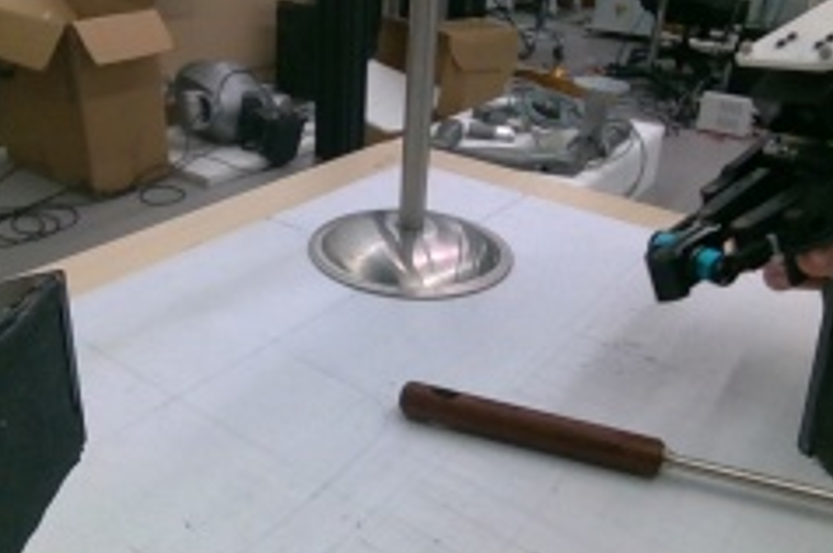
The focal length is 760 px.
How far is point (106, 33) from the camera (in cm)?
212.3
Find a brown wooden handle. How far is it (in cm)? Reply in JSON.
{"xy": [607, 446], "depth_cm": 35.5}
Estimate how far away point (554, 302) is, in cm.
50.7
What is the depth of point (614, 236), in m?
0.614
